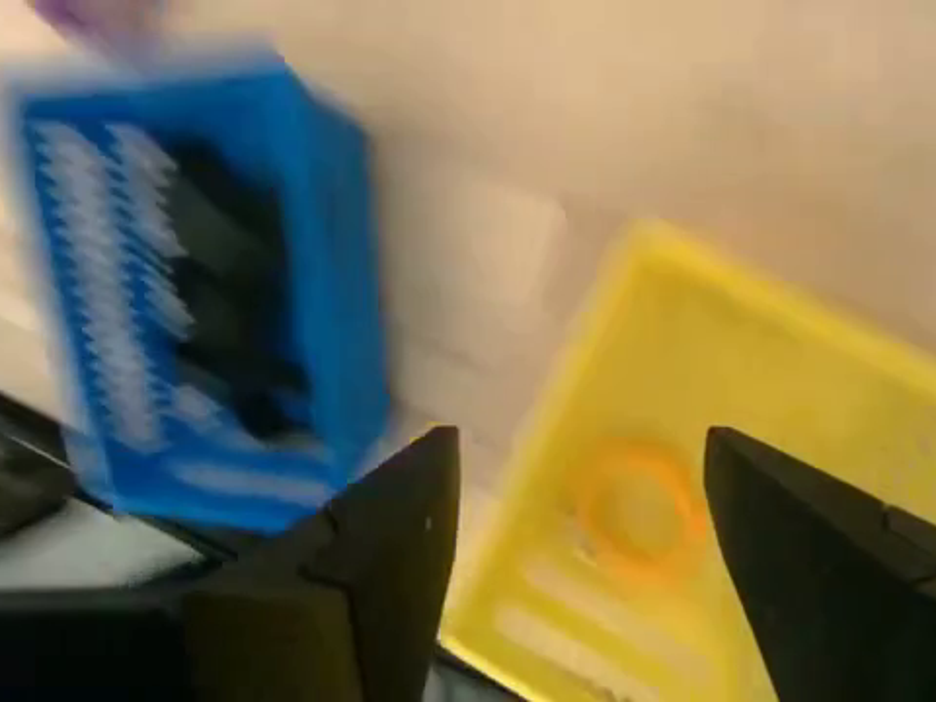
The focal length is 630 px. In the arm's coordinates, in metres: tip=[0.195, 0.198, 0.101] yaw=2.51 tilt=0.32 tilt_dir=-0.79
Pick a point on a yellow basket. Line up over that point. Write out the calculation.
Yellow basket: at (597, 621)
Going straight down, the gripper lands at: (669, 303)
Error right in the image ≈ -0.019 m
Error up in the image ≈ -0.134 m
Image right, in the arm's axes = (cos(yaw), sin(yaw)) = (cos(2.51), sin(2.51)) = (-0.807, 0.590)
Image up, in the arm's axes = (-sin(yaw), cos(yaw)) = (-0.590, -0.807)
Move = error right · image right + error up · image up = -0.019 · (-0.807, 0.590) + (-0.134) · (-0.590, -0.807) = (0.094, 0.097) m
Target = tip + move = (0.195, 0.198) + (0.094, 0.097) = (0.289, 0.295) m
Length of the move = √(0.094² + 0.097²) = 0.135 m
Lined up already (within 0.02 m)? 0.135 ≥ 0.02, so no
